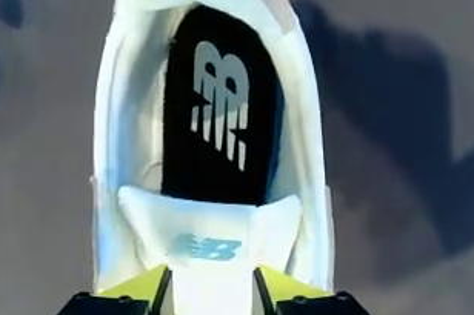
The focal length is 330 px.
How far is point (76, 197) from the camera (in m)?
0.220
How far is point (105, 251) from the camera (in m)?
0.119
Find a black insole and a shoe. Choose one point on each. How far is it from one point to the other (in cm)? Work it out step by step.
Black insole: at (222, 100), depth ~ 14.9 cm
Shoe: at (208, 180), depth ~ 16.4 cm
Gap across the image ~ 3.9 cm
Depth gap = 16.4 - 14.9 = 1.5 cm
Straight-line distance = sqrt(gap across the image**2 + depth gap**2) = sqrt(3.9**2 + 1.5**2) = 4.2 cm
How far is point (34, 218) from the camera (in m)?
0.228
